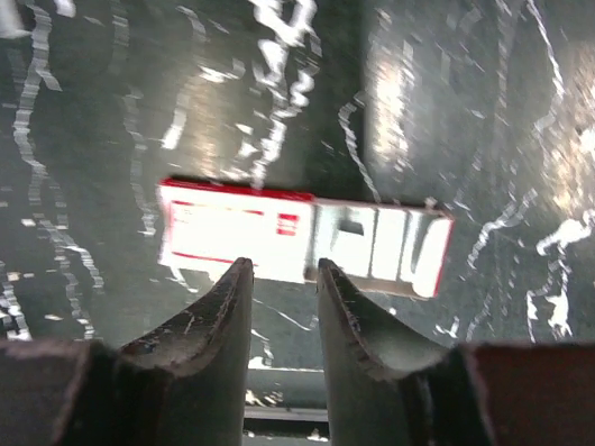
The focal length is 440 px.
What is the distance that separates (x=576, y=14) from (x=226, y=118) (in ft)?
0.469

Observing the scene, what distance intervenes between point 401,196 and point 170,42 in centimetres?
11.9

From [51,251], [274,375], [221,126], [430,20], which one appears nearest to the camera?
[430,20]

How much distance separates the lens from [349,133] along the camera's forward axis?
0.616 ft

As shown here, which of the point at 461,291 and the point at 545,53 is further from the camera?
the point at 461,291

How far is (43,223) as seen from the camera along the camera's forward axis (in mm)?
215

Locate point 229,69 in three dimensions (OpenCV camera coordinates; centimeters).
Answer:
(-2.9, -6.5, 18.3)

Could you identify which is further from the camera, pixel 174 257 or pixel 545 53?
pixel 174 257

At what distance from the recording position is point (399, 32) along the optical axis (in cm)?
17.2

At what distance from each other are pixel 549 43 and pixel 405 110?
0.194ft

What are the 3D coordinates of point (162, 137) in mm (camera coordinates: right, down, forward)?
(-61, -38, 195)

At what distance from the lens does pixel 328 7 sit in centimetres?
17.2

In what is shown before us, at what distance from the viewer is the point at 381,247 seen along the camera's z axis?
0.652ft

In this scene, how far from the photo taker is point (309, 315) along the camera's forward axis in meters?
0.220

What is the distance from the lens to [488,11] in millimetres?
167

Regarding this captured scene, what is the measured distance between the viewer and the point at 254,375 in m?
0.252

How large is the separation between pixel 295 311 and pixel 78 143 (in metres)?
0.130

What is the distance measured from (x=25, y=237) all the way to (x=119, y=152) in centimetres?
7.2

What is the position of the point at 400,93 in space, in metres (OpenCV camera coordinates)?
(0.042, -0.053, 0.180)

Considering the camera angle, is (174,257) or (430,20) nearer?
(430,20)

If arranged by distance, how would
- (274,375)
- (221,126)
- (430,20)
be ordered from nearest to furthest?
(430,20)
(221,126)
(274,375)

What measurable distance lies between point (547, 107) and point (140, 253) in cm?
19.3

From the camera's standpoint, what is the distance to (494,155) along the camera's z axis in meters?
0.186
